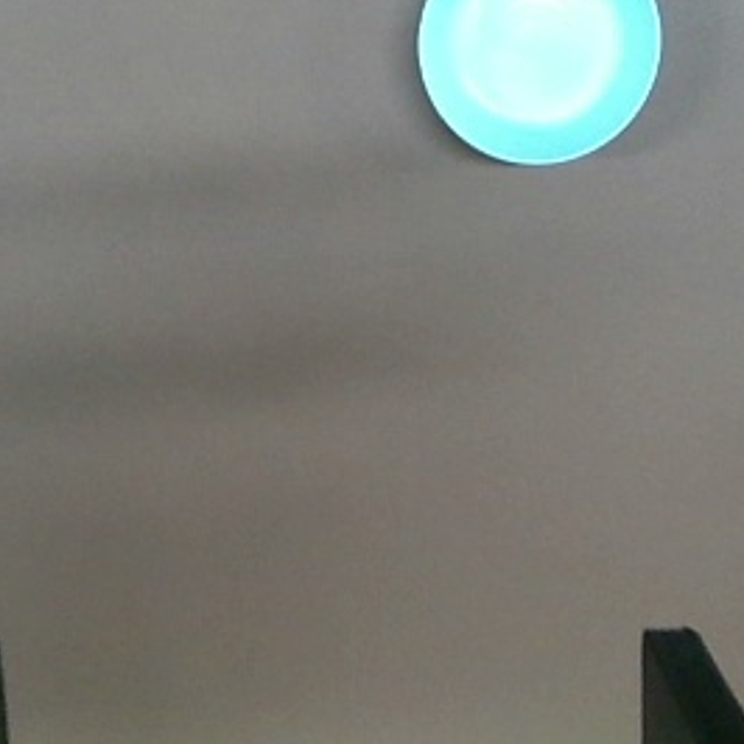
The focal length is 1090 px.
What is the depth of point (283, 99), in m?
0.593
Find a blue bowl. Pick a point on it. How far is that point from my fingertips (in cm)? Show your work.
Where the fingertips would meet: pixel (324, 650), depth ≈ 16.4 cm
Blue bowl: pixel (541, 26), depth ≈ 56.5 cm
Forward = object depth − fingertip depth = 56.5 − 16.4 = 40.1 cm
Right of the fingertips ≈ 8.7 cm
Down from the fingertips ≈ -18.0 cm
Straight-line distance = √(forward² + right² + down²) = √(40.1² + 8.7² + (-18.0)²) = 44.8 cm
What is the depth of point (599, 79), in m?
0.566
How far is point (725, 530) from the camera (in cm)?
62.8
